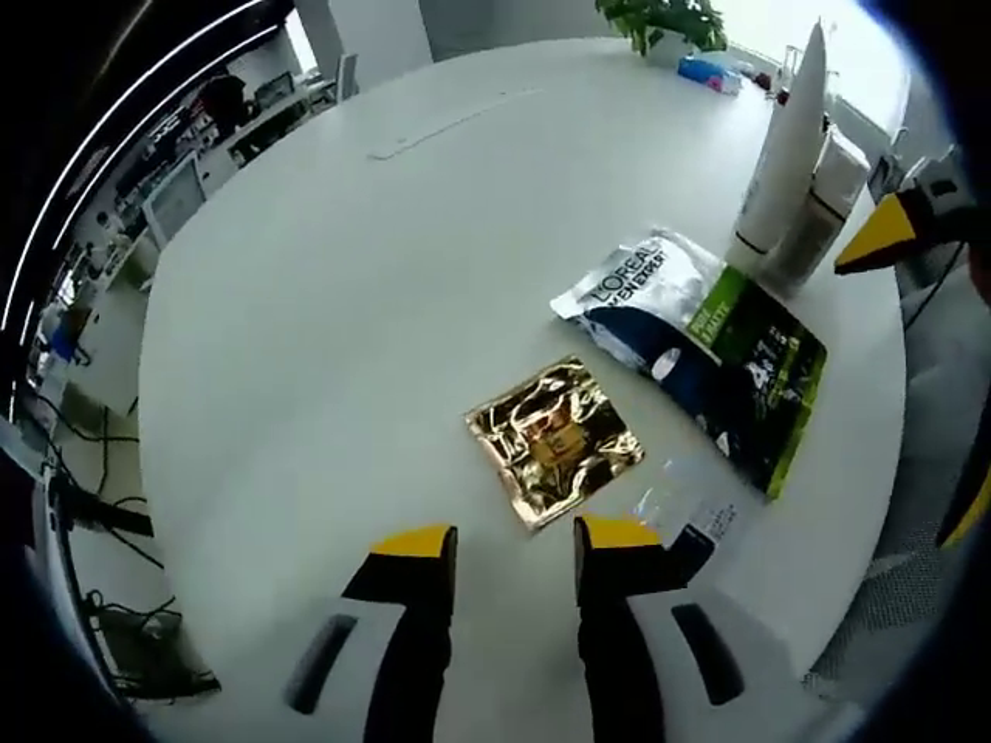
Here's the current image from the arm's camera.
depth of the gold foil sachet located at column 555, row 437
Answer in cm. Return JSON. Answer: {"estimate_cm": 15.0}
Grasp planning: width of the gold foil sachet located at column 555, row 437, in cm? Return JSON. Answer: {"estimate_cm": 6.3}
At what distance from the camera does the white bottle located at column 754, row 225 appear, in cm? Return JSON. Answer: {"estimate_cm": 13.4}
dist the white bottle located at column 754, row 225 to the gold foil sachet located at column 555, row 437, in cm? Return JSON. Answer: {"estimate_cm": 17.0}
